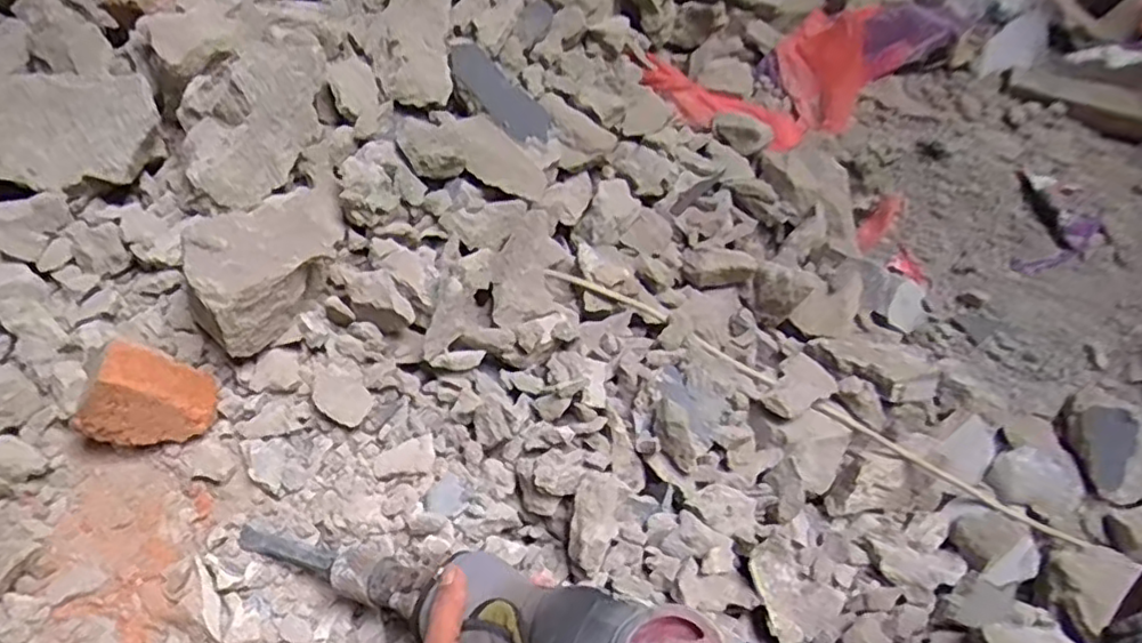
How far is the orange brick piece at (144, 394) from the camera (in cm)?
63.3
